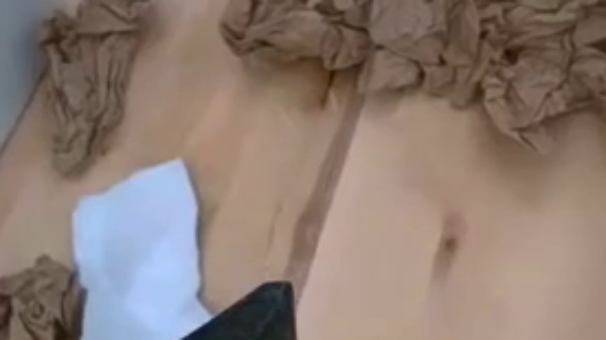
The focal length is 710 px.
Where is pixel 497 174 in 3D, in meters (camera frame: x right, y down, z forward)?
(0.079, 0.002, 0.279)

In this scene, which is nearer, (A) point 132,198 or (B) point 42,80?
(A) point 132,198

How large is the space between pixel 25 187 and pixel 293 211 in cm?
11.5

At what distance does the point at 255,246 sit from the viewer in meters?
0.288

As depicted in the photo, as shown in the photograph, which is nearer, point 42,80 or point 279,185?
point 279,185

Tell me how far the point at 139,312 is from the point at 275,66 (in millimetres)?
119

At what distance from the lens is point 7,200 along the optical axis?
1.048 feet

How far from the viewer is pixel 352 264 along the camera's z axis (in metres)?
0.276

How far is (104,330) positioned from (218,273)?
47mm

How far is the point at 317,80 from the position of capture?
31.4 cm

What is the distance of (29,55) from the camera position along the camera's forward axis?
334 millimetres

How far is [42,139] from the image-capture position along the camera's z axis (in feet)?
1.080

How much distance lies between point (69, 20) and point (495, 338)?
0.715 feet

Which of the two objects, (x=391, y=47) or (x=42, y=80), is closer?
(x=391, y=47)

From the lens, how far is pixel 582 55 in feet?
0.903

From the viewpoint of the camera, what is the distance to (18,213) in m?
0.316

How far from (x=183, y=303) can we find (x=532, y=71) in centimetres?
16.4

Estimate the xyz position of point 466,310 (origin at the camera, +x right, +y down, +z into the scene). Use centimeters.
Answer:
(6.1, 5.3, 25.9)

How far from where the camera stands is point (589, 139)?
0.277 metres

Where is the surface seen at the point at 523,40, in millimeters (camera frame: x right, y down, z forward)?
(91, -53, 284)

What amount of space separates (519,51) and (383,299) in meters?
0.117
